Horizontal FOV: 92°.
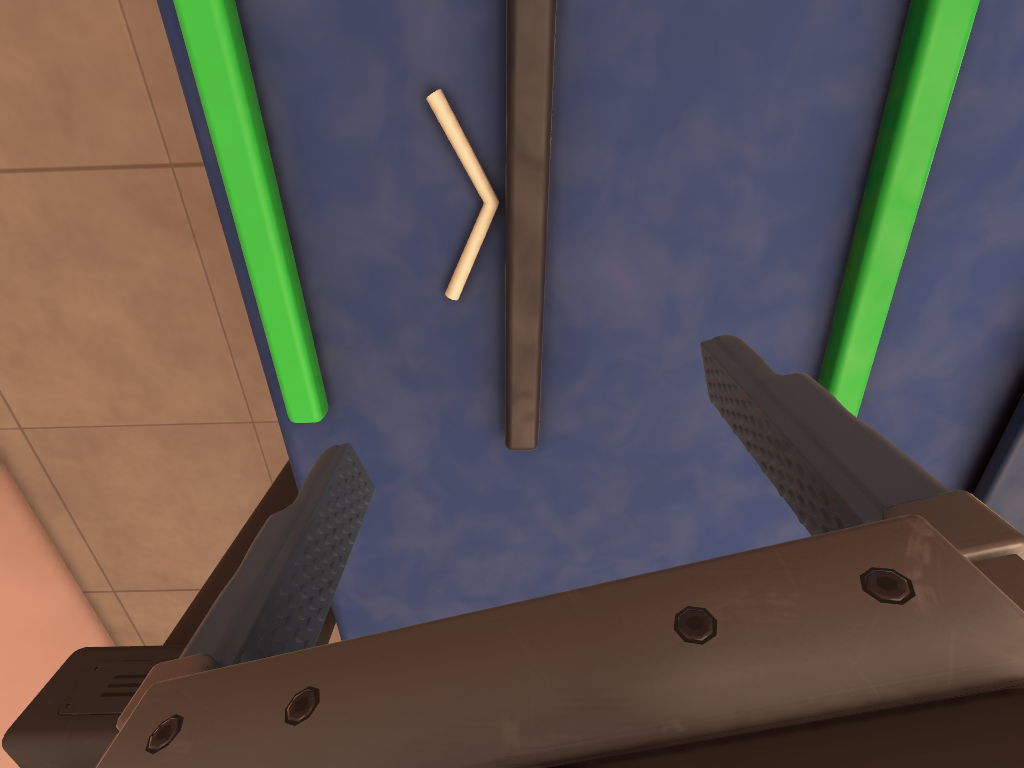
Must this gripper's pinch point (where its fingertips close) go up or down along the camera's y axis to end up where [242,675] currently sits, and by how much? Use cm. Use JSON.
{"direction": "down", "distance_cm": 3.1}

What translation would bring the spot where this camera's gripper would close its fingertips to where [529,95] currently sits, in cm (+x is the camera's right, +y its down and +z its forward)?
(0.5, -16.9, 11.4)

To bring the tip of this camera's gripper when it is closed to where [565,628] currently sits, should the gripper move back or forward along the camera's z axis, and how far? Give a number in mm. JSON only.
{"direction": "back", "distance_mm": 93}

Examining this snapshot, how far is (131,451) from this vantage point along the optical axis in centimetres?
129.5

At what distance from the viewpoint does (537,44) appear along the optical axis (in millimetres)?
258

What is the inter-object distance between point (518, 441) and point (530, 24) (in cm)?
25.7

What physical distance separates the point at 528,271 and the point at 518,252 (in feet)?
0.04

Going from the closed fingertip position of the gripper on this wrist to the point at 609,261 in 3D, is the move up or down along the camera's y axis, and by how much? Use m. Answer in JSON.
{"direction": "up", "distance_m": 0.094}

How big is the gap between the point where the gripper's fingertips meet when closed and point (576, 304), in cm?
20.7

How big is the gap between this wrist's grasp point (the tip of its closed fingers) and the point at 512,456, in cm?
25.5

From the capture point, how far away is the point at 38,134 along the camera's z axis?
3.136 feet

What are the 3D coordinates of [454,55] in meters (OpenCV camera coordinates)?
(-0.033, -0.186, 0.278)

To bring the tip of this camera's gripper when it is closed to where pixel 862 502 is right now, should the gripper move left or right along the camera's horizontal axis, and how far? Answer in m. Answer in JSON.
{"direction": "right", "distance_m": 0.052}

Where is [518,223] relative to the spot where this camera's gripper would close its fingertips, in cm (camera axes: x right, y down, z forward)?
(0.0, -10.9, 14.5)

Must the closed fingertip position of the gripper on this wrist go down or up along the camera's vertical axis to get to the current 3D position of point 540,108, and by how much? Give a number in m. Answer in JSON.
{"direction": "up", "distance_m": 0.163}

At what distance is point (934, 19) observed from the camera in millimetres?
254

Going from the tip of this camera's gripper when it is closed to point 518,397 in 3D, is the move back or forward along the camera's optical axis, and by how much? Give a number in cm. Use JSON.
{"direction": "forward", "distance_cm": 20.0}

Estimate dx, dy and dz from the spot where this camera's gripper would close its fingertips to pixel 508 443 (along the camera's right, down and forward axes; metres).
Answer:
(-0.007, 0.034, 0.219)

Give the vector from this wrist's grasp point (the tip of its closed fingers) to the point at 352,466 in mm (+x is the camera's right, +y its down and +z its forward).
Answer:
(-54, 15, 1)
